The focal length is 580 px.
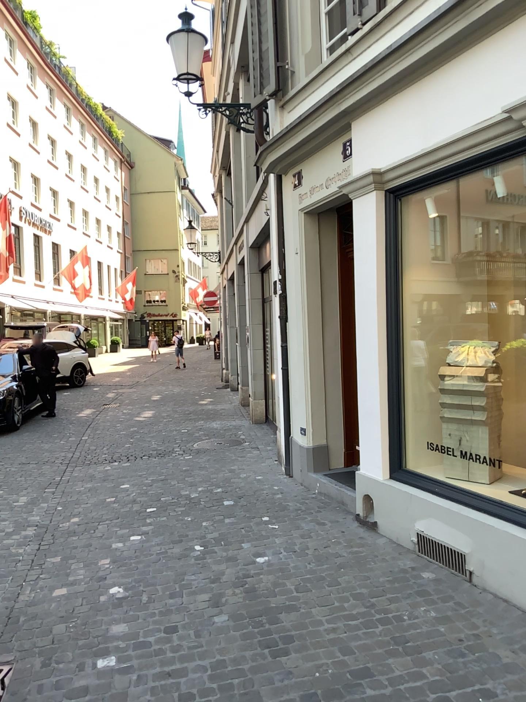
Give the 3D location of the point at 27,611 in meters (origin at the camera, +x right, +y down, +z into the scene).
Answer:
(-1.42, 1.57, 3.49)

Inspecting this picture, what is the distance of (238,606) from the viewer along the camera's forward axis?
3391 mm

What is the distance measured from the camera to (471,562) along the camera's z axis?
3543 millimetres

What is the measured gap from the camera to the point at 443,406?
4.23 meters

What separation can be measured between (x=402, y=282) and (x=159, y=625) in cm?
289

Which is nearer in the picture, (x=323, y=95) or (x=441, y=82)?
(x=441, y=82)

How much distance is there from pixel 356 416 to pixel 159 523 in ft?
6.19

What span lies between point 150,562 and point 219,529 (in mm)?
731

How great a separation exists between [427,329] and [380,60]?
6.20ft

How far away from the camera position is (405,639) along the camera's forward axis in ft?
9.67

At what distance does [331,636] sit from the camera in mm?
3010

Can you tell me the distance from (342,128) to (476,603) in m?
3.53

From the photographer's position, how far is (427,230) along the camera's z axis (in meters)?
4.42

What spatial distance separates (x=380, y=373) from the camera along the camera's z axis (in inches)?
177

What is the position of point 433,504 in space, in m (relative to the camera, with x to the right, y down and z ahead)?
(1.12, 1.03, 3.87)

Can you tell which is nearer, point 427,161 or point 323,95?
point 427,161

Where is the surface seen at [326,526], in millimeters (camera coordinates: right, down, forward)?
(489, 1401, 4605)

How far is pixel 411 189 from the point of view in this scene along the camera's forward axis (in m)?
4.37

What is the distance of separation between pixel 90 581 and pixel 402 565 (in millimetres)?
2062

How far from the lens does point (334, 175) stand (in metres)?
4.89
